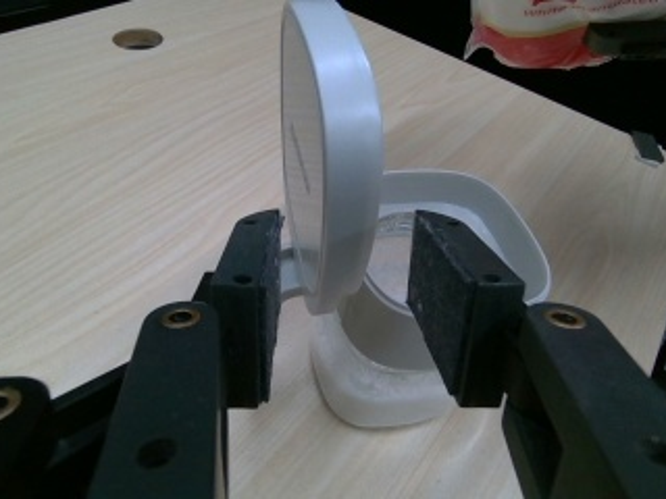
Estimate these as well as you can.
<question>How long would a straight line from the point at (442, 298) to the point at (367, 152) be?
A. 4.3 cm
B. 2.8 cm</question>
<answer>A.</answer>
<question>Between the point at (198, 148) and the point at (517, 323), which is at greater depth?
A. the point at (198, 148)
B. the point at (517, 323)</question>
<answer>A.</answer>
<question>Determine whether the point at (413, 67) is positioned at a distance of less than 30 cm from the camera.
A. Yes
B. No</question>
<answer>B.</answer>
